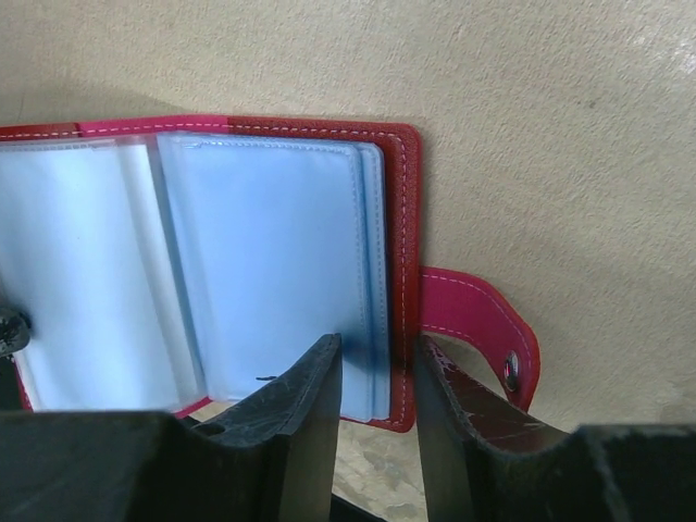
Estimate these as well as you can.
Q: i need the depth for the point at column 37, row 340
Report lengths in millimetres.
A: 177 millimetres
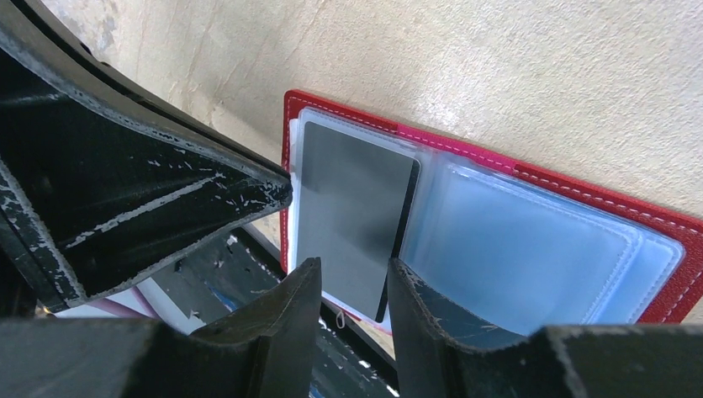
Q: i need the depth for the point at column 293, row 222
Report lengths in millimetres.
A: 184 millimetres
